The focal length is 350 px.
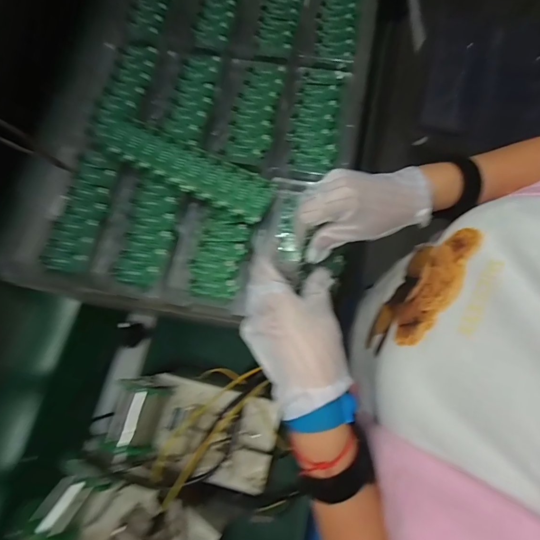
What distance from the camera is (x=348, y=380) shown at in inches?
10.53

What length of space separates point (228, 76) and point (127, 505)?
59.0cm

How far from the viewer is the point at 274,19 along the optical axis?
0.52 meters

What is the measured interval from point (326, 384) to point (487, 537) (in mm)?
125

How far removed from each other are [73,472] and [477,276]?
0.47 m

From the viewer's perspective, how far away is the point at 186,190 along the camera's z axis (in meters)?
0.45

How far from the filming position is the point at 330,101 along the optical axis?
47.1 cm

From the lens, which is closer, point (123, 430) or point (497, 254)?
point (497, 254)

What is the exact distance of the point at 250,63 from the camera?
0.51m

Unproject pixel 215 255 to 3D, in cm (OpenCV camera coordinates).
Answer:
(-6.4, -1.9, 43.6)

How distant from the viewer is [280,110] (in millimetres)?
478

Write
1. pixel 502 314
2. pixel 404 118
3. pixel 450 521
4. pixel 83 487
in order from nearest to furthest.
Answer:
pixel 450 521, pixel 502 314, pixel 83 487, pixel 404 118

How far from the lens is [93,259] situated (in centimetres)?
45.5

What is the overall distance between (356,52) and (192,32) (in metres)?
0.24

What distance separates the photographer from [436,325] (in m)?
0.22

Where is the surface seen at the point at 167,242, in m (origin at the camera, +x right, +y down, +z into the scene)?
(-0.123, -0.034, 0.449)

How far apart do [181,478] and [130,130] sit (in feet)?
1.43

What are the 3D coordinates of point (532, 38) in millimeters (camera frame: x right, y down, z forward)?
(706, -624, 867)

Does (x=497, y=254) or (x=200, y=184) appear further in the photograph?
(x=200, y=184)

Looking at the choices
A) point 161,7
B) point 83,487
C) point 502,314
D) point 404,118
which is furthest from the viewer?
point 404,118

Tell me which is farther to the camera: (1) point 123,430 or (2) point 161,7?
(2) point 161,7

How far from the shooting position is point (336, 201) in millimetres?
280

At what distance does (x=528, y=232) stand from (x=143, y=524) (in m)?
0.53
